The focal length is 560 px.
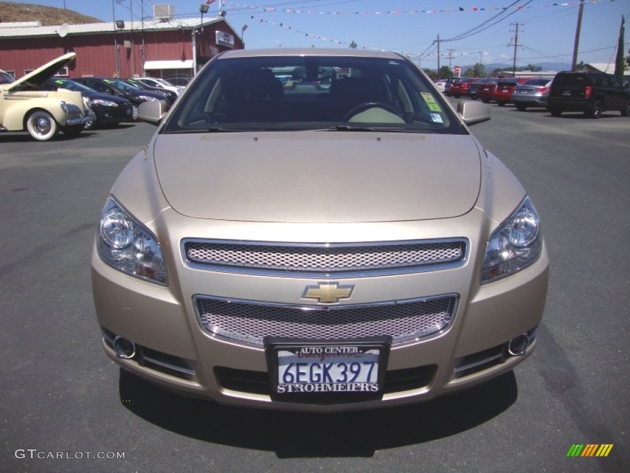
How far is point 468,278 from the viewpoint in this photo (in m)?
2.07

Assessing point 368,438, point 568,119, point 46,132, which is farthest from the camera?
point 568,119

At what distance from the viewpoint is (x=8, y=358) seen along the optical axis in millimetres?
3039

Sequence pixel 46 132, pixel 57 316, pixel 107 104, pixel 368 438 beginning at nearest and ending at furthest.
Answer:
pixel 368 438, pixel 57 316, pixel 46 132, pixel 107 104

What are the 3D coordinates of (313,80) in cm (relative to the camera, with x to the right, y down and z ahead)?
(-1, -104, 375)

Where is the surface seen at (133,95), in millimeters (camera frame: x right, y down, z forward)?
(-6260, -4879, 19375)

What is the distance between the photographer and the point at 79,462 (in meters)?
2.25

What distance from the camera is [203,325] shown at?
6.77 ft

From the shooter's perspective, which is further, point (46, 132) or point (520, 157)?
point (46, 132)

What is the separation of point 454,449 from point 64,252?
3.78 meters

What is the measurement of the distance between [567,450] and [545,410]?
28 centimetres

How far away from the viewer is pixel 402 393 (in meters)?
2.15

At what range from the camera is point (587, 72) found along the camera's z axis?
67.5ft

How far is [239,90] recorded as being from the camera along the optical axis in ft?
11.7

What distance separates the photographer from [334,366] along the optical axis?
2029 mm

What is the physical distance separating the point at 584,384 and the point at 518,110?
79.2ft

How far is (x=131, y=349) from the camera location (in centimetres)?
225

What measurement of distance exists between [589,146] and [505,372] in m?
11.5

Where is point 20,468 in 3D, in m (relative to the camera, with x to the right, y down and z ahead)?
(-1.16, 0.91, 2.21)

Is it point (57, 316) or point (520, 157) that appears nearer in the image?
point (57, 316)

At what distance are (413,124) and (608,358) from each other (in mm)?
1706

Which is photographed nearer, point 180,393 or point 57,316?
point 180,393

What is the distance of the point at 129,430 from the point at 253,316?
2.96 ft
